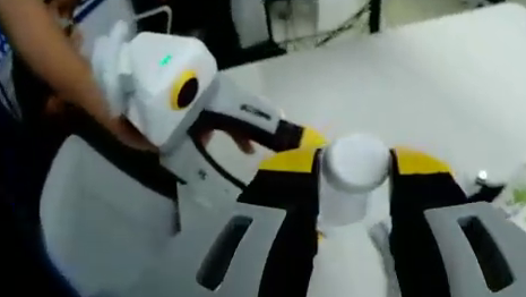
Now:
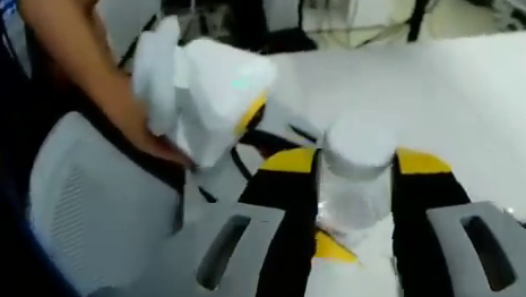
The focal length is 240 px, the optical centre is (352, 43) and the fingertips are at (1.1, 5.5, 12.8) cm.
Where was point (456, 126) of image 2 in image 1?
[420, 104]
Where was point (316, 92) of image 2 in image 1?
[283, 92]
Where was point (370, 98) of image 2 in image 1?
[333, 89]
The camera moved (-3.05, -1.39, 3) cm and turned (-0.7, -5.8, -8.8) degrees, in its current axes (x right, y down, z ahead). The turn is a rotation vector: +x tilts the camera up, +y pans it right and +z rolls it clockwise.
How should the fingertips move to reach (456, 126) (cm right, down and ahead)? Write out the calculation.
Match in image 1: (420, 104)
Lens distortion: too large to triangulate
Estimated depth: about 32.6 cm
Right of the camera: about 15.9 cm
Down from the camera: about 12.7 cm
From the fingertips = (right, down, depth) - fingertips = (15.9, 12.7, 32.6) - (1.1, 5.5, 12.8) = (14.8, 7.2, 19.8) cm
Between the fingers? no
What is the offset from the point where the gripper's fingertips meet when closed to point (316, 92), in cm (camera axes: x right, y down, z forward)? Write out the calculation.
Match in image 1: (283, 92)
Lens distortion: too large to triangulate
Estimated depth: about 36.3 cm
Right of the camera: about -5.6 cm
Down from the camera: about 7.6 cm
From the fingertips = (right, down, depth) - fingertips = (-5.6, 7.6, 36.3) - (1.1, 5.5, 12.8) = (-6.7, 2.1, 23.5) cm
Between the fingers? no
